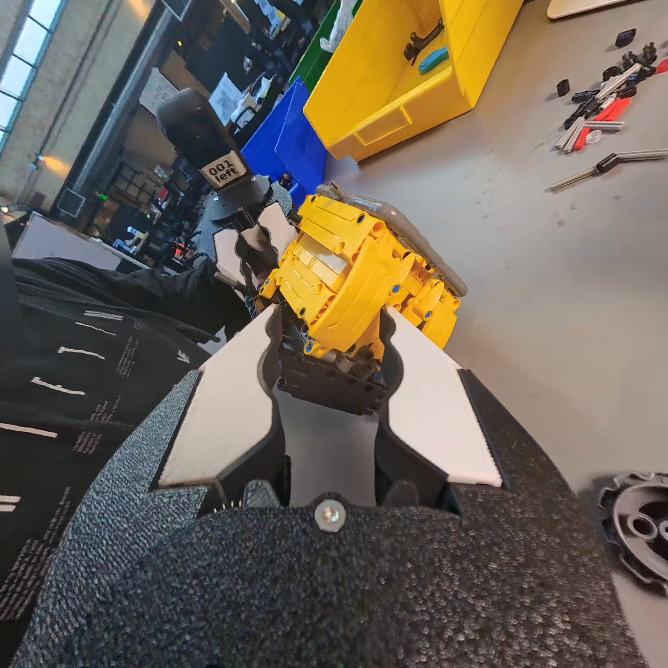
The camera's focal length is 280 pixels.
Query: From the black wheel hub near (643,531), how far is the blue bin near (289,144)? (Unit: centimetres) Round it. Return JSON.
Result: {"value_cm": 52}
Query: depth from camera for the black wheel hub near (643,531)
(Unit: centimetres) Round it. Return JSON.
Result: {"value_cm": 10}
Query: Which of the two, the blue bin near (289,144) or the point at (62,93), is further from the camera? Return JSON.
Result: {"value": "point at (62,93)"}
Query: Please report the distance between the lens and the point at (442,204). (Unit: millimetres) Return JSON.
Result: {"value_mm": 266}
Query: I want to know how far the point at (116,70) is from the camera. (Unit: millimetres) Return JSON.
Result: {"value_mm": 4601}
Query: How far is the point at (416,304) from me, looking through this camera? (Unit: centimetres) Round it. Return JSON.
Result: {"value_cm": 16}
